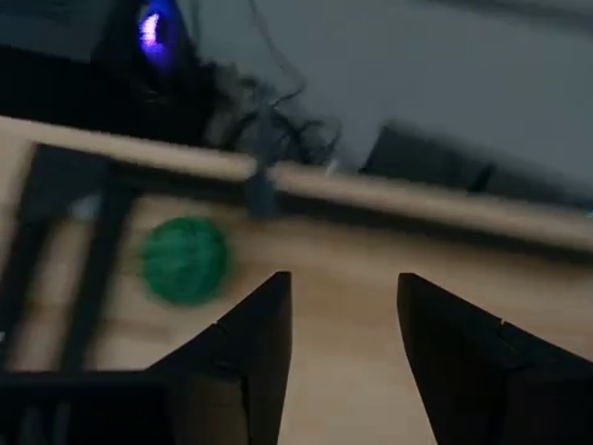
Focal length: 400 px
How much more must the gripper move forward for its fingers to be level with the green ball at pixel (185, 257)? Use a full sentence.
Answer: The approach-axis offset between the TCP and the green ball at pixel (185, 257) is 13.6 centimetres.
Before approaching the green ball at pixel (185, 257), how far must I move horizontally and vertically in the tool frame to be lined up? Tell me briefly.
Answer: Move 9.0 centimetres left and 5.1 centimetres down.
